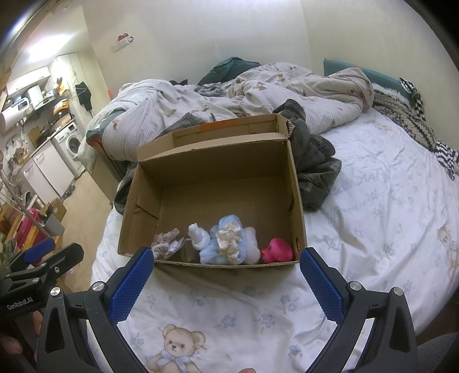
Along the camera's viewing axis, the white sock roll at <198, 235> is 0.268 m out.
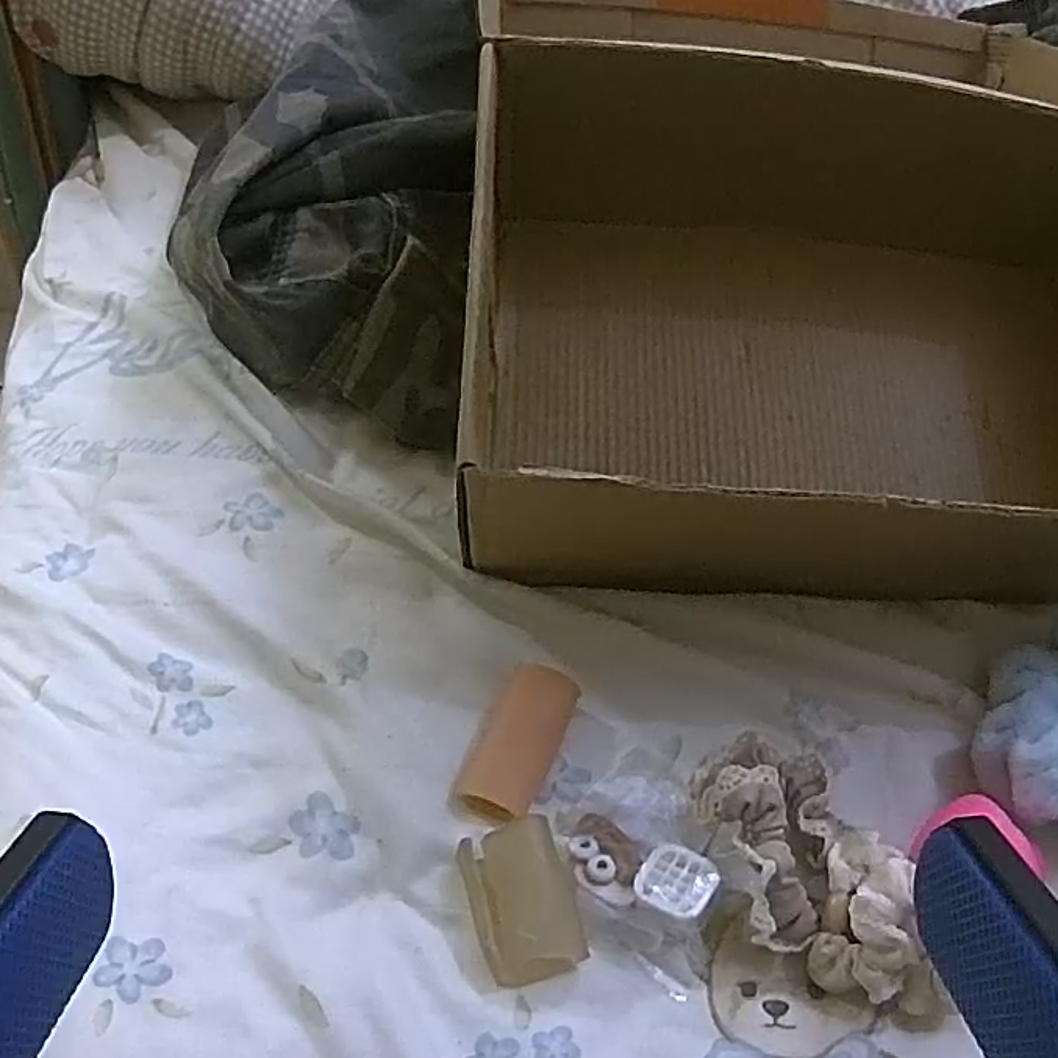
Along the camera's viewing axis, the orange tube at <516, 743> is 0.296 m out.
